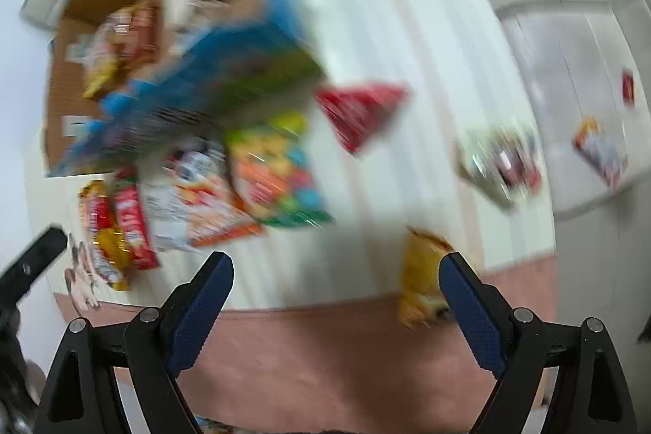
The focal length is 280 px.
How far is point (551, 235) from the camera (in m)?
0.19
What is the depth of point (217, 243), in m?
0.26
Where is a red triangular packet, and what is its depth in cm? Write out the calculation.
Location: (360, 113)
Opposite edges: (332, 124), (400, 85)
Size in the image = √((400 - 332)² + (124 - 85)²) = 78 px
True size ≈ 6.2 cm
Distance from the camera = focal length × true size / size in the image = 280 × 6.2 / 78 = 22.3 cm
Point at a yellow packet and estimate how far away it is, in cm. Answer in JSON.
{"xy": [423, 275], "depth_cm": 19.7}
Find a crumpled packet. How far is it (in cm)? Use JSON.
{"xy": [499, 159], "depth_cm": 18.4}
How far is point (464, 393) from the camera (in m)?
0.21
